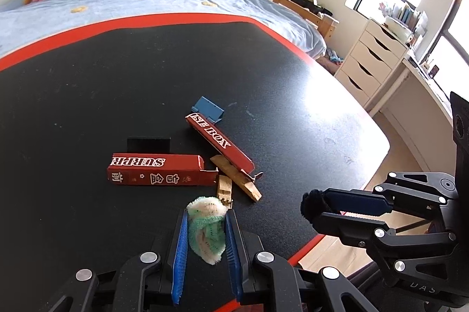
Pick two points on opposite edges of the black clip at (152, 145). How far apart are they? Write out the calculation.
Physical span ≈ 3.9 cm
Edge pixels: (126, 145), (170, 145)
Span in the image = 170 - 126 = 44 px
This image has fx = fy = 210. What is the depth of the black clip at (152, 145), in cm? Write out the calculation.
Distance from the camera = focal length * physical span / span in the image = 210 * 3.9 / 44 = 18.6 cm
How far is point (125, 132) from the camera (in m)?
0.204
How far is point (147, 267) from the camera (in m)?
0.071
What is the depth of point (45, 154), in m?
0.170
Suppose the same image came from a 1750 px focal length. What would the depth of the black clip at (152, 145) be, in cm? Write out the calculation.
Distance from the camera = focal length * physical span / span in the image = 1750 * 3.9 / 44 = 155.1 cm
